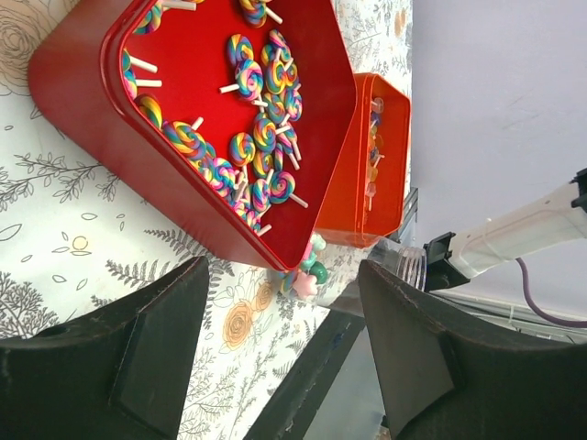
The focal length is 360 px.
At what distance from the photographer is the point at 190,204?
196 millimetres

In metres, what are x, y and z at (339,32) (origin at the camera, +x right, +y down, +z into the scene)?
(0.041, -0.147, 0.276)

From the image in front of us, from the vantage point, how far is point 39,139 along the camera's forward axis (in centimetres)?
15.9

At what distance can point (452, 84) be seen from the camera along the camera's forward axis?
74.0 centimetres

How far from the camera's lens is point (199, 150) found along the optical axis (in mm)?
211

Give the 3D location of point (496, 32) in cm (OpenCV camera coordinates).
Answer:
(39.7, -36.0, 67.0)

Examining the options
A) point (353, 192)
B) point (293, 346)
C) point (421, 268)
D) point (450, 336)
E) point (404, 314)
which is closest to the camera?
point (450, 336)

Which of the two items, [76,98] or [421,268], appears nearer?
[76,98]

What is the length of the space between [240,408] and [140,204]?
0.216 metres

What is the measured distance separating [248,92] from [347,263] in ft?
0.537

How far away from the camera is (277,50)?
282 mm

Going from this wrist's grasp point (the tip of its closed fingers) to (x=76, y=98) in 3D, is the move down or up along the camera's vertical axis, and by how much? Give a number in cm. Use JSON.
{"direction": "up", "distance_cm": 6.7}

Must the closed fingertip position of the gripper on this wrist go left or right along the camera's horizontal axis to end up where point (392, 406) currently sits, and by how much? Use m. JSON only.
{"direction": "right", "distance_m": 0.032}

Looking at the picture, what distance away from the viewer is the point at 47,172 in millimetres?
163

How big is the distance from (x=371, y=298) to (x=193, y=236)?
151mm

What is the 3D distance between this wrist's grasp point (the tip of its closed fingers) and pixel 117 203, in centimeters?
10.6

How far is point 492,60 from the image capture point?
0.692 m

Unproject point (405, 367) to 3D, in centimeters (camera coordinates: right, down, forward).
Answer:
(3.1, 3.7, 9.2)

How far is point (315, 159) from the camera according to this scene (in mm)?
308

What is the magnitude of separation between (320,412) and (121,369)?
49.2cm

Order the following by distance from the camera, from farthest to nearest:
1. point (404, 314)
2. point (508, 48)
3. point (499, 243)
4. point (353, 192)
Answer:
point (508, 48) > point (499, 243) > point (353, 192) > point (404, 314)

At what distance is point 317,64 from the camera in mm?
310

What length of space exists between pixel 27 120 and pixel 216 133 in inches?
4.72

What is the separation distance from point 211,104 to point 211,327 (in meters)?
0.164

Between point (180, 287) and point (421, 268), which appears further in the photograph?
point (421, 268)

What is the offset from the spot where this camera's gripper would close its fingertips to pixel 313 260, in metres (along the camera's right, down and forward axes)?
(0.026, 0.017, 0.184)

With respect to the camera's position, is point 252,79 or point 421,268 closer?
point 252,79
